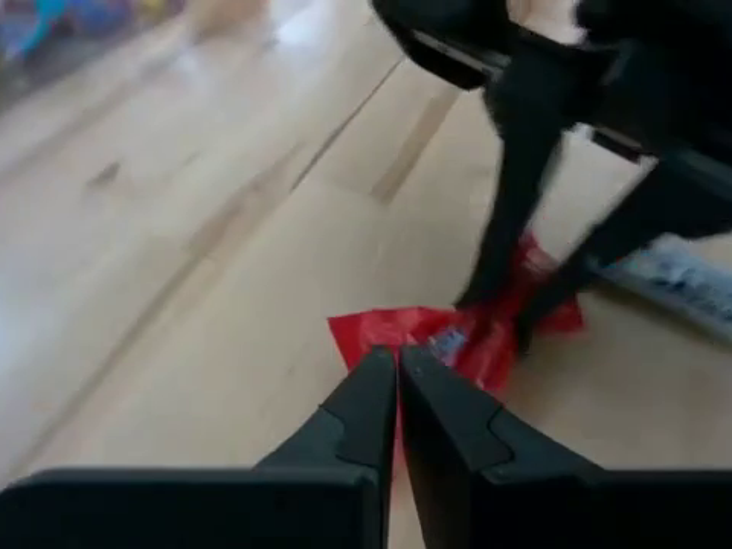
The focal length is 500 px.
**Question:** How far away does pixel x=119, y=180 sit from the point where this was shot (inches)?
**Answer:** 9 inches

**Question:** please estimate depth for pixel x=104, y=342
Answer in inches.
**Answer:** 7 inches

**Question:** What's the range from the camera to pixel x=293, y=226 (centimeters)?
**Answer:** 22 centimeters

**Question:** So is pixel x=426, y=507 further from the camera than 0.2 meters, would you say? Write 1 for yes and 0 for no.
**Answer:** 0

